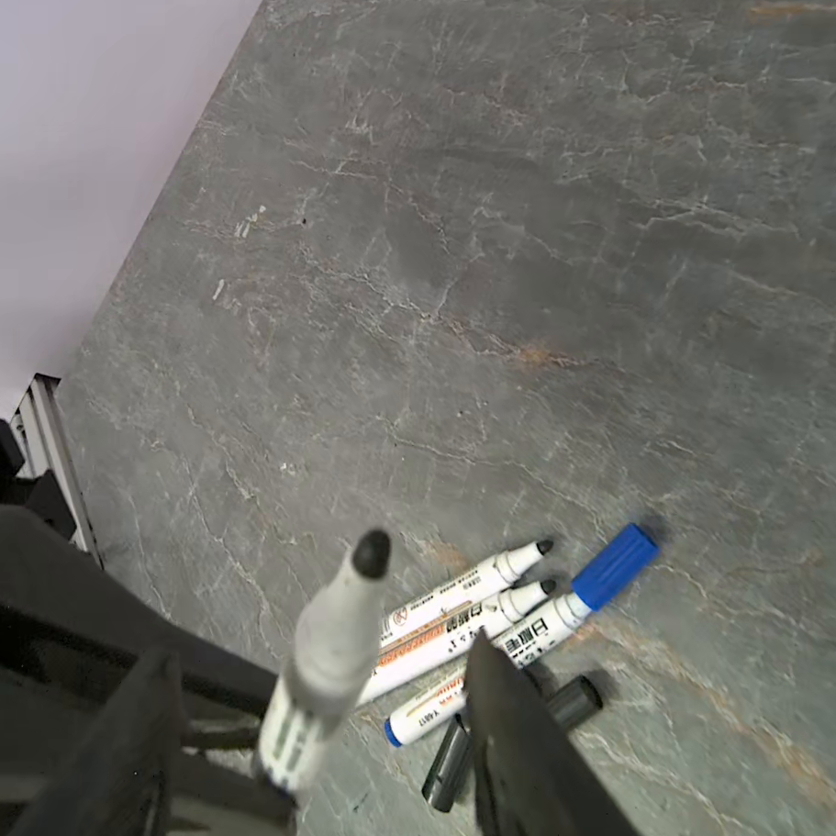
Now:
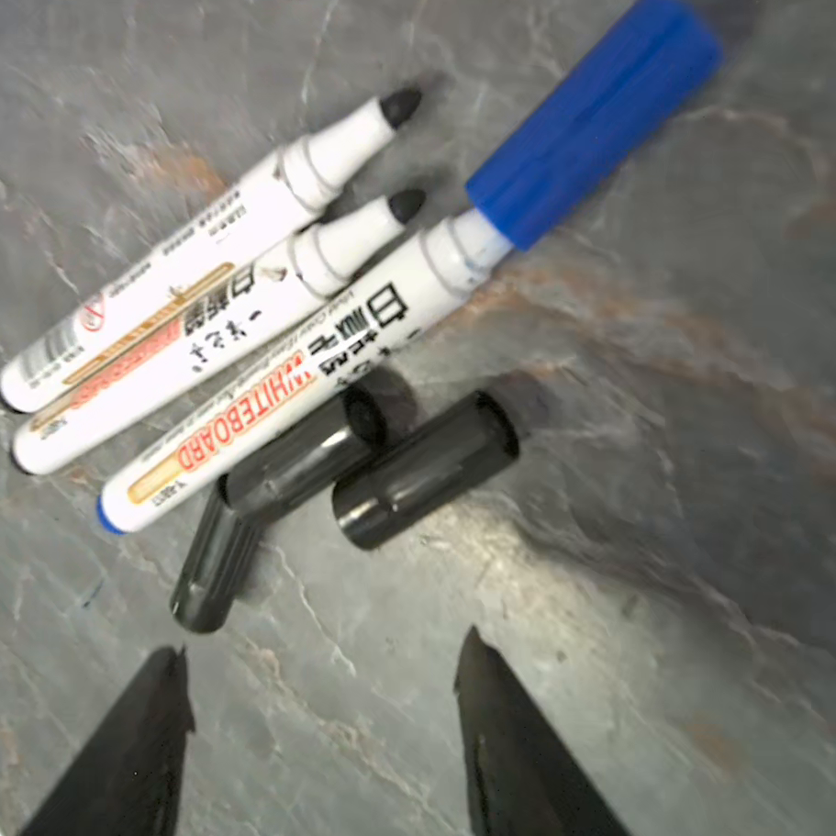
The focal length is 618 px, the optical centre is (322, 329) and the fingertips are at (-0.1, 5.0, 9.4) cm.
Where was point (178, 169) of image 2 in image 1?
[444, 554]
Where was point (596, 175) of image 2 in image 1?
[619, 585]
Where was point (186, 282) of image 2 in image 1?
[449, 606]
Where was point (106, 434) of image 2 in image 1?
[392, 686]
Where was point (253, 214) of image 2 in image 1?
[483, 581]
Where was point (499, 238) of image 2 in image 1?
[584, 605]
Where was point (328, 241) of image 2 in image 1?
[515, 597]
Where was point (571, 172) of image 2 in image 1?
[607, 583]
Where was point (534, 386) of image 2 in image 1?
[608, 677]
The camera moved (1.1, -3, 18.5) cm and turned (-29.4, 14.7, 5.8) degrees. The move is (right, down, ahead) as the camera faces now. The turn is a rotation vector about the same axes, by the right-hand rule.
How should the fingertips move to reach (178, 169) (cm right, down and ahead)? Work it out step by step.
Match in image 1: (444, 554)
Lens distortion: small
With the camera's turn undone = (444, 554) rotated by (29.4, -14.7, -5.8) degrees = (284, 220)
Disparity in x = 284 - 178 = 106 px
Pixels from centre = 284 - 322 = -38 px
Depth = (focal length · move right - pixels from centre · move ahead) / disparity = (618 · 1.1 - (-38) · 18.5) / 106 = (679.8 - (-703)) / 106 = 1382.8 / 106 = 13.0 cm
Right of the camera ≈ -3.0 cm
Down from the camera ≈ -3.2 cm
Offset = (right, down, depth) - fingertips = (-3.0, -3.2, 13.0) - (-0.1, 5.0, 9.4) = (-2.9, -8.2, 3.6) cm
If I closed now, would that point be between the fingertips? no
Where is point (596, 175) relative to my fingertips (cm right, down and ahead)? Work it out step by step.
Match in image 1: (619, 585)
Lens distortion: small
With the camera's turn undone = (619, 585) rotated by (29.4, -14.7, -5.8) degrees = (434, 227)
Disparity in x = 434 - 596 = -162 px
Pixels from centre = 434 - 322 = 112 px
Depth = (focal length · move right - pixels from centre · move ahead) / disparity = (618 · 1.1 - 112 · 18.5) / (-162) = (679.8 - 2072) / (-162) = -1392.2 / (-162) = 8.6 cm
Right of the camera = (x - centre x) · depth / focal length = (596 - 322) · 8.6 / 618 = 3.8 cm
Down from the camera = (y - centre y) · depth / focal length = (175 - 329) · 8.6 / 618 = -2.1 cm
Offset = (right, down, depth) - fingertips = (3.8, -2.1, 8.6) - (-0.1, 5.0, 9.4) = (3.9, -7.1, -0.8) cm
If I closed now, would that point be between the fingertips? no
